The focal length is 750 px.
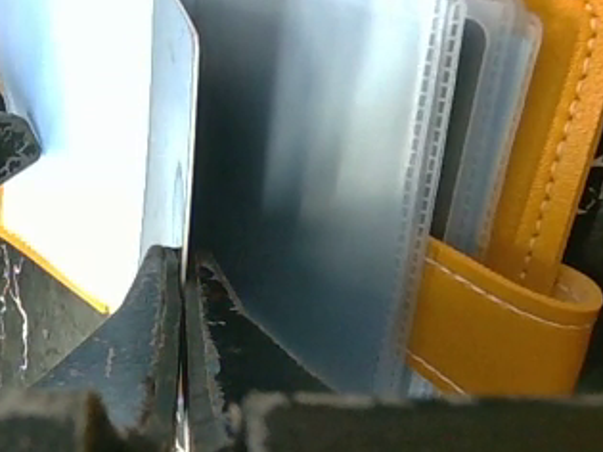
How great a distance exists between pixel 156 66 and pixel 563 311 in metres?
0.090

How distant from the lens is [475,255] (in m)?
0.121

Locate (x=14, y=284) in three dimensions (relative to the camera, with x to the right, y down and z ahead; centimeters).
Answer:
(-9.0, 1.9, 22.8)

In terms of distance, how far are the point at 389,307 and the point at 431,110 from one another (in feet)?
0.108

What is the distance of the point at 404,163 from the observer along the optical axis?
0.115m

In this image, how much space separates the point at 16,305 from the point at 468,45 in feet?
0.569

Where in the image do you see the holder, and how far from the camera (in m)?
(571, 87), 0.106 m

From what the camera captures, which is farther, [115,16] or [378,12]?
[115,16]

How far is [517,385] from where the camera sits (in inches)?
4.67

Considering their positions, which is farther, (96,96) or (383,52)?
(96,96)

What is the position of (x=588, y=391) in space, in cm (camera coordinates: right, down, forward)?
(4.2, 2.4, 12.0)

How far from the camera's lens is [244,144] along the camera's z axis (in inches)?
5.41

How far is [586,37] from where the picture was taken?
0.339ft

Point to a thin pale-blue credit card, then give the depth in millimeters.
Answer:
[173, 108], 145 millimeters

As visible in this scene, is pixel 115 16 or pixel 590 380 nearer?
pixel 590 380

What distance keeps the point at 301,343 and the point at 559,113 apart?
6.0cm

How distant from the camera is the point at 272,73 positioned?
0.128 m

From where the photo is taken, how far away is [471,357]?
0.121 metres

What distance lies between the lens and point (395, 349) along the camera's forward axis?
12.7 centimetres
